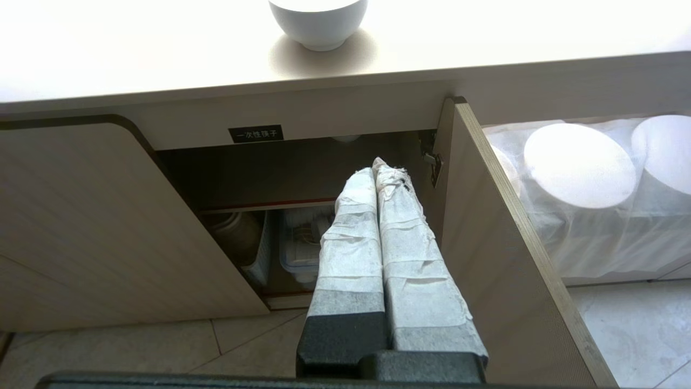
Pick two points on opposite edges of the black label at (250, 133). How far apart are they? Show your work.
True span: about 6.7 cm
Opposite edges: (230, 135), (282, 132)
Span in the image = sqrt((282 - 230)^2 + (135 - 132)^2) = 52 px
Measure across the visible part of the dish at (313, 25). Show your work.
True span: about 8.3 cm
Opposite edges: (279, 25), (359, 25)
Span in the image = 359 - 279 = 80 px
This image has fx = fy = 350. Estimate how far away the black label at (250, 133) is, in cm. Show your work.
Distance from the camera = focal length * true span / span in the image = 350 * 6.7 / 52 = 45.1 cm
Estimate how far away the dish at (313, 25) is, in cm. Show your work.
Distance from the camera = focal length * true span / span in the image = 350 * 8.3 / 80 = 36.3 cm
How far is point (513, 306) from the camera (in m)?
0.337
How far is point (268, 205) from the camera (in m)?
0.792
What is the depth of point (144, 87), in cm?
36.7
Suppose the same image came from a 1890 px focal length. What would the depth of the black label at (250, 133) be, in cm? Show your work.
Distance from the camera = focal length * true span / span in the image = 1890 * 6.7 / 52 = 243.5 cm
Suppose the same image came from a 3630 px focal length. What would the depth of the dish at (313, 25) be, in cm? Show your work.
Distance from the camera = focal length * true span / span in the image = 3630 * 8.3 / 80 = 376.6 cm
